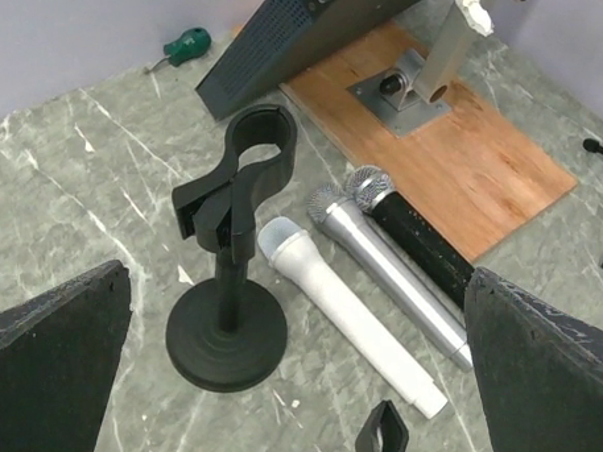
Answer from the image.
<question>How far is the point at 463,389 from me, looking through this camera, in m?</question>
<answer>0.532 m</answer>
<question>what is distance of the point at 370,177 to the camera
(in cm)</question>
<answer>60.3 cm</answer>
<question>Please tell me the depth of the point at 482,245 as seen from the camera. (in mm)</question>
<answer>611 mm</answer>
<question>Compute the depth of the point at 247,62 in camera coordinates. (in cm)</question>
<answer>55.0 cm</answer>
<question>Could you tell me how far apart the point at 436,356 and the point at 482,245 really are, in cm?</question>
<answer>13.9 cm</answer>
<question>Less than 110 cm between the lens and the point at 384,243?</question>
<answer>Yes</answer>
